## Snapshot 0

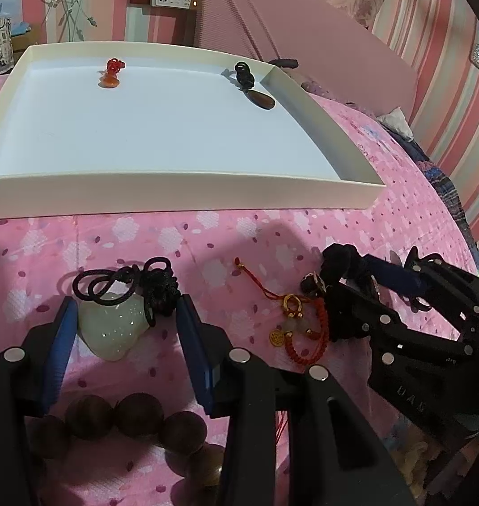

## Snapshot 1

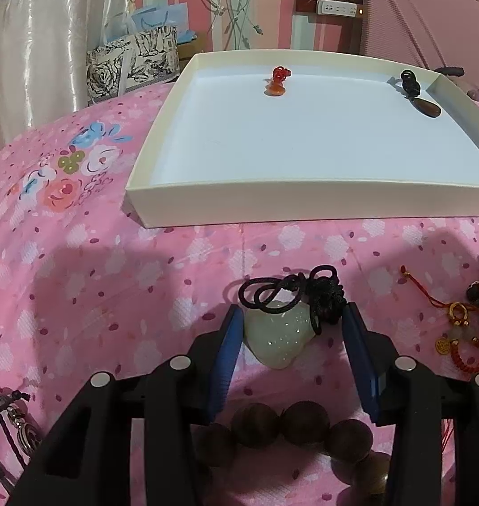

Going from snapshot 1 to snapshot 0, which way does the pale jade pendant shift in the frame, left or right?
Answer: left
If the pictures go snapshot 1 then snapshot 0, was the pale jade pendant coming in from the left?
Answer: no
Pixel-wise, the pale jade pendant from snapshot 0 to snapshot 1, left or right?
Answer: right
